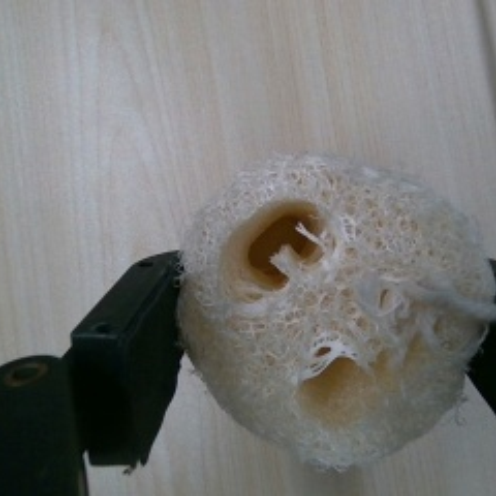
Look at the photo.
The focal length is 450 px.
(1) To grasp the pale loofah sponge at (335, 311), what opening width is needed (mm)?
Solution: 59
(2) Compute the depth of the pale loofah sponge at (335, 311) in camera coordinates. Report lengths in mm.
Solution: 79
